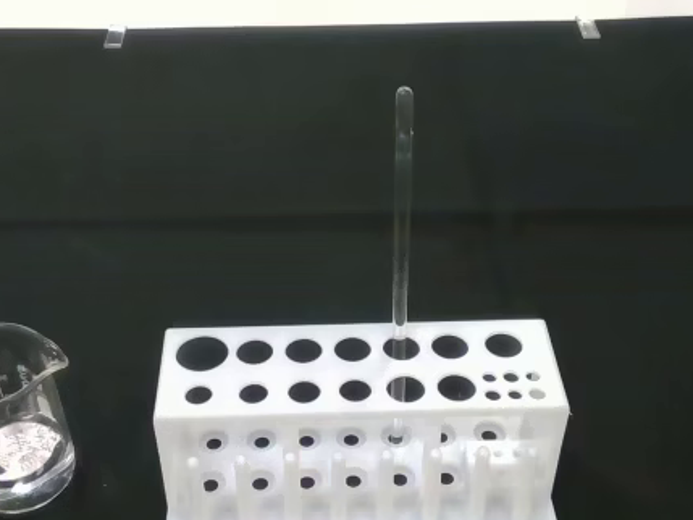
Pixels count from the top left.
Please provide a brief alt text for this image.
Laboratory rack and glassware on black
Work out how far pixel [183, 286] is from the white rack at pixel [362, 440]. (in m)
0.24 m
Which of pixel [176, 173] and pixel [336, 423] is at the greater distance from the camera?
Pixel [176, 173]
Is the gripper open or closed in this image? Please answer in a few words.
No gripper is visible.
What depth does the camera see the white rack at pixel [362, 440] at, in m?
0.57 m
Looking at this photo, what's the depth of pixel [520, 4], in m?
2.45 m
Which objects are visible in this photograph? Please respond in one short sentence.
A white rack with holes, an upright clear glass rod or tube, part of a clear beaker, and two small clear clips are visible against a black surface.
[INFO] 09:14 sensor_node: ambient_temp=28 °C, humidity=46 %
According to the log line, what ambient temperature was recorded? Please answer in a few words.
28 °C
